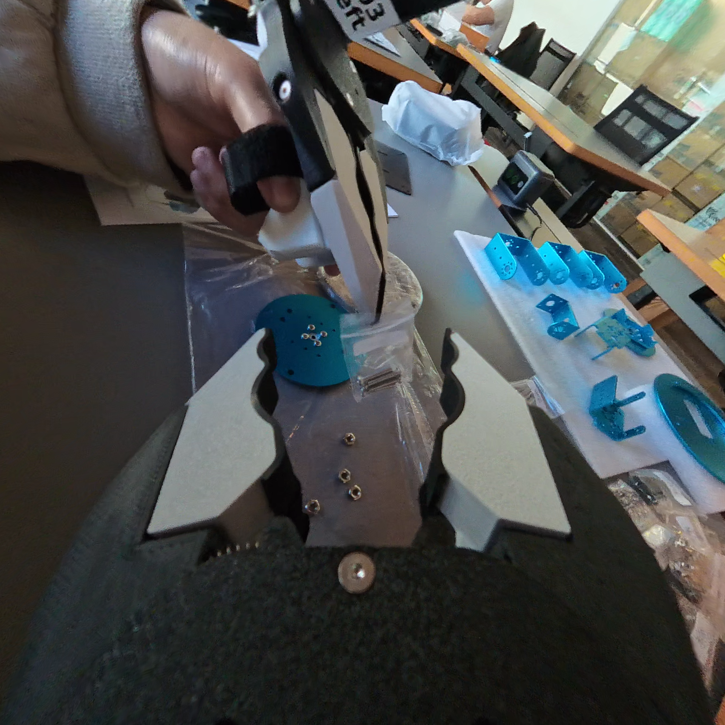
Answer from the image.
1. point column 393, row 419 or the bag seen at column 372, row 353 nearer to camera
the bag seen at column 372, row 353
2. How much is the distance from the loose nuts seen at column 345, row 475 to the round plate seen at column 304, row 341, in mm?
around 93 millimetres
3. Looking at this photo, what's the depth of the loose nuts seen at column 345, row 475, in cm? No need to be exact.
around 18 centimetres
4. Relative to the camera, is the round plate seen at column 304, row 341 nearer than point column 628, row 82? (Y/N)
Y
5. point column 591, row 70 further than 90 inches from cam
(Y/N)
Y
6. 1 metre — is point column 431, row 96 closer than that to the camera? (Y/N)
Y
